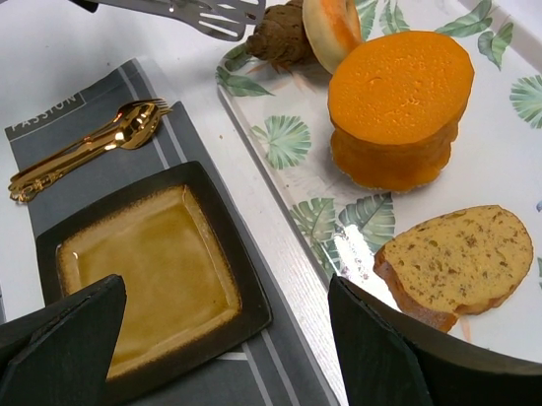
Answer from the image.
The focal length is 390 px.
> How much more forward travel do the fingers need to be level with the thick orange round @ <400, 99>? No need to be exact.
20 cm
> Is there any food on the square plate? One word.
No
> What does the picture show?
A robot gripper's black fingers over a table with an empty square plate and gold cutlery on a dark placemat, beside a leaf-patterned tray holding bread and a thick orange round.
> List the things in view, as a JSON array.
["square plate", "gold fork", "gold spoon", "dark placemat", "leaf-patterned tray", "thick orange round", "speckled bread slice", "bread roll", "brown lumpy item", "slotted spatula", "black gripper fingers"]
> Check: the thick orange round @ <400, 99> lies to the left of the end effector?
no
